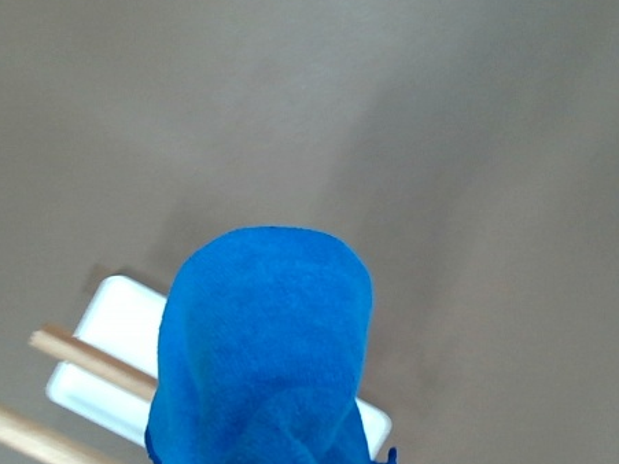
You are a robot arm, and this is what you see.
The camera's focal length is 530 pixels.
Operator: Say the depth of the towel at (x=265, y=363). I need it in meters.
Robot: 0.155 meters
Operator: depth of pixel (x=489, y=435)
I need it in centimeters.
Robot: 41.0 centimeters
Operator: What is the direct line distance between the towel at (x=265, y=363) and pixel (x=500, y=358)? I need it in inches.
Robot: 12.1 inches
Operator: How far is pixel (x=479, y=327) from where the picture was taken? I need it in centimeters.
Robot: 41.0 centimeters
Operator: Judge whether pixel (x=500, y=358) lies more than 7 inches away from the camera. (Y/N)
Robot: Y
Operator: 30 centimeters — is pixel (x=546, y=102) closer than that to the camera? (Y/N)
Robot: N
